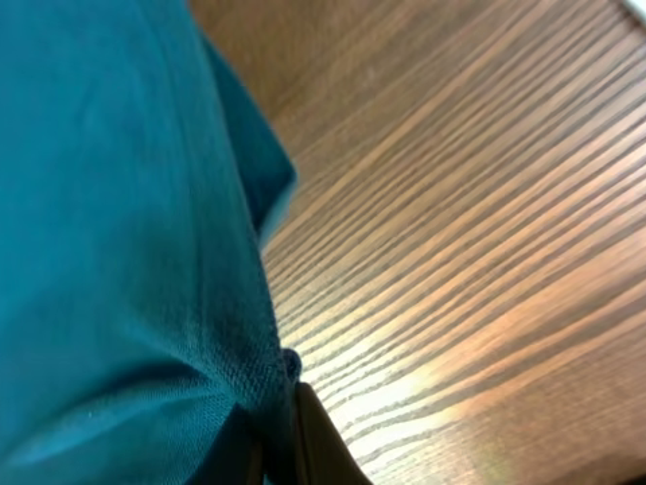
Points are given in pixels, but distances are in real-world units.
(1) How far off is the spot at pixel 72,414 from the spot at pixel 41,419? Roughly is fine.
Solution: around 1 in
(2) How far off is the spot at pixel 451,94 from the spot at pixel 144,33? Roughly is fine.
Solution: around 6 in
(3) How far off is the spot at pixel 354,209 from the spot at pixel 85,299? Roughly is fine.
Solution: around 6 in
(4) Camera-to-spot at pixel 354,209 range? Roughly is fine.
Solution: around 9 in
